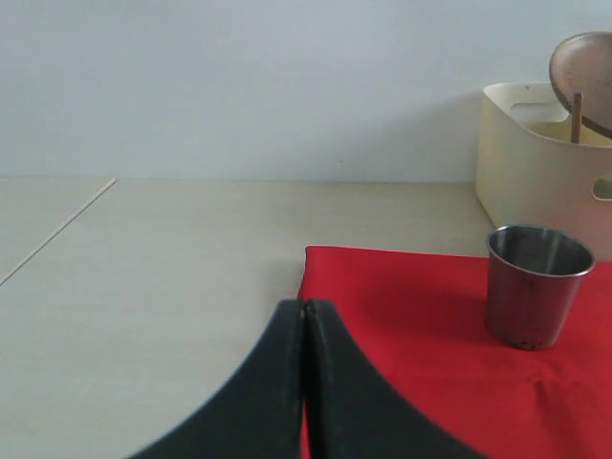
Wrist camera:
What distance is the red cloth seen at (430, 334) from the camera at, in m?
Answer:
Maybe 0.380 m.
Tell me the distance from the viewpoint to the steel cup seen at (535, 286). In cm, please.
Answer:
Looks like 33.6 cm.
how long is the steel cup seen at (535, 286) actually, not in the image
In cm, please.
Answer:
Roughly 9.4 cm.
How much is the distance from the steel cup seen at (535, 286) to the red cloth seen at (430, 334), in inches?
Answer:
I get 3.5 in.
